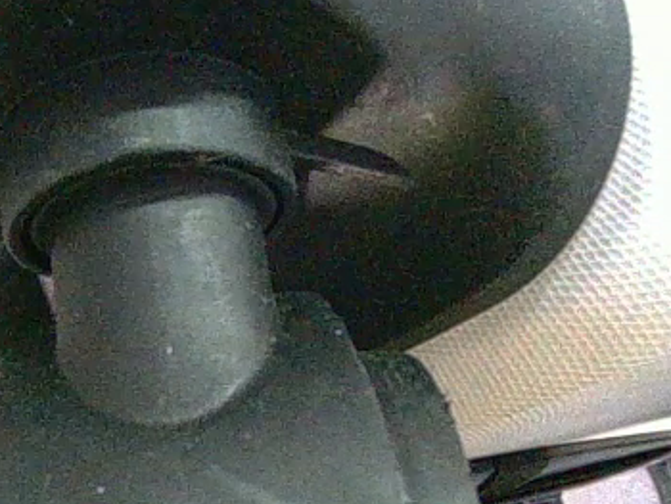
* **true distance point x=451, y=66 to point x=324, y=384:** 3.3 cm
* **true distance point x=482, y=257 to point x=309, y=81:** 3.3 cm
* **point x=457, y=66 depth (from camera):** 7.5 cm
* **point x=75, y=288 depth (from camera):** 6.0 cm
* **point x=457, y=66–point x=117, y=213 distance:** 3.6 cm
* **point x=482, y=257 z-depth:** 9.1 cm
